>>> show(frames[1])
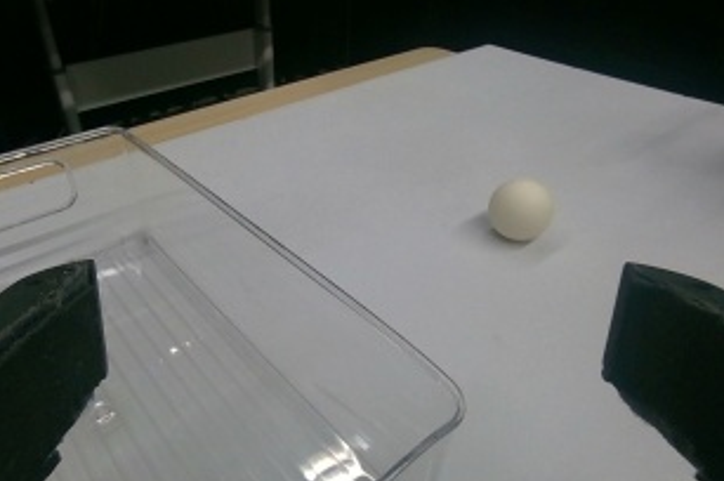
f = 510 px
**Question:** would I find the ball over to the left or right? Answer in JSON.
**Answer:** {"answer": "right"}

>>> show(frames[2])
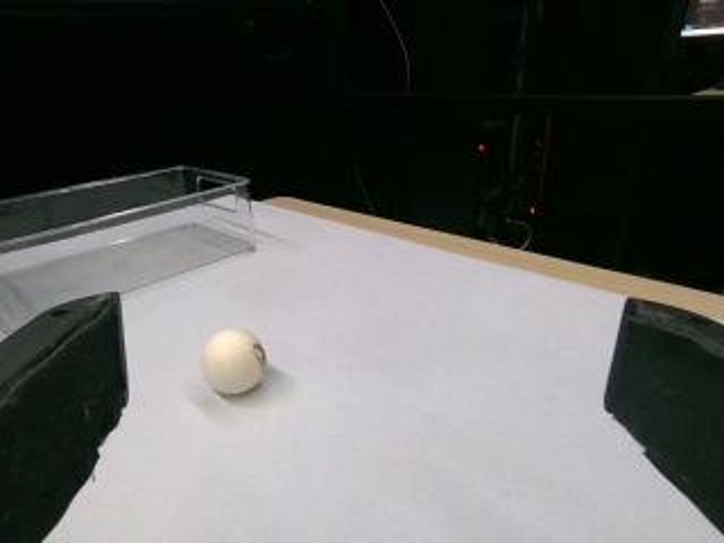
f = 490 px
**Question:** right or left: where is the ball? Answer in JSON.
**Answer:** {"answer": "left"}

